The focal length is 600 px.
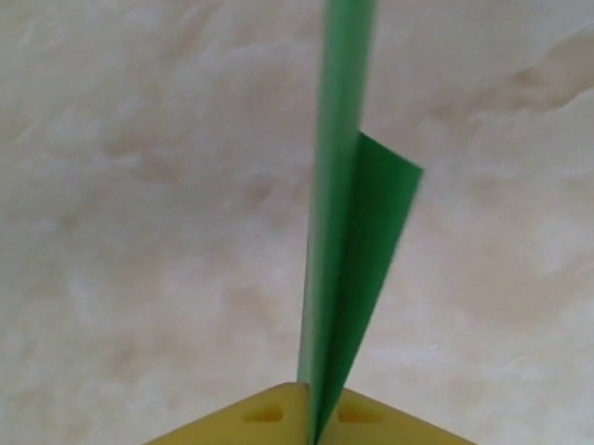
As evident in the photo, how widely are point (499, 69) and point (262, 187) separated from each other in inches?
4.83

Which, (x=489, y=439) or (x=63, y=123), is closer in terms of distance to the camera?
(x=489, y=439)

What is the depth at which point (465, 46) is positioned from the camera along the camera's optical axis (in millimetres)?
260

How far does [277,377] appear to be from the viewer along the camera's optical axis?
0.942 ft

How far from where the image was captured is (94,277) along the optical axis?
1.092 feet

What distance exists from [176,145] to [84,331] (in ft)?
0.38

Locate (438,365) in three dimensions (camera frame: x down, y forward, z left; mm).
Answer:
(61, 258, -61)

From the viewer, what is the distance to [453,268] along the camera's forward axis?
25.8 centimetres

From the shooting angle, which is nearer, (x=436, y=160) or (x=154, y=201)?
(x=436, y=160)

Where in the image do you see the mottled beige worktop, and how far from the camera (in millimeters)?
(58, 132), 350 millimeters

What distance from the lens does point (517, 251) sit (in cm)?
24.8

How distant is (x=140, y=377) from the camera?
317 millimetres

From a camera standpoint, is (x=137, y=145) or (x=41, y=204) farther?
(x=41, y=204)

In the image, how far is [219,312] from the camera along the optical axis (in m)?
0.30

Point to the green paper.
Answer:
(344, 132)

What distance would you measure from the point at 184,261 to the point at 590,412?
7.74 inches

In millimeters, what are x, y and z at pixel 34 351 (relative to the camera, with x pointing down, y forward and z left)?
(74, 346, 150)

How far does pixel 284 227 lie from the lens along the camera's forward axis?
290mm

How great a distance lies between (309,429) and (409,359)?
19.4 cm
